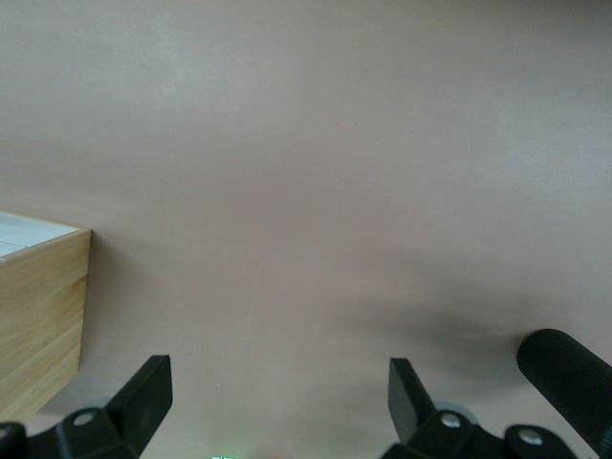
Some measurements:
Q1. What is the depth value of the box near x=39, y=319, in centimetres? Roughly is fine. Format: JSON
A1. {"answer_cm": 48}

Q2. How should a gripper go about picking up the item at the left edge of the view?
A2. Move the camera until more of it is in view, then grip it squarely by opposite sides or a rim.

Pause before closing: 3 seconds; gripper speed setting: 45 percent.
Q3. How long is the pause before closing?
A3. 3 seconds

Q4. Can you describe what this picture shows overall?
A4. The camera looks at a plain, pale pinkish-grey surface with soft shadows on it. A light wooden box-like object with a pale top or interior comes in from the left edge, and a black, rounded cylindrical object comes in from the right. Black gripper fingers with silver screws show along the bottom.

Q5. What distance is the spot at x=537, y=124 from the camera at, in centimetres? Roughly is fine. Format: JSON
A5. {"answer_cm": 51}

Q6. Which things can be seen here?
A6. Wooden box-like object, black cylindrical object, black gripper fingers, plain pale surface

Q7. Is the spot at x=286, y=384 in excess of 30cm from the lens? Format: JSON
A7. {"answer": true}

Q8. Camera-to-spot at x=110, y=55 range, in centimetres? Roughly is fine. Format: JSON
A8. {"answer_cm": 50}

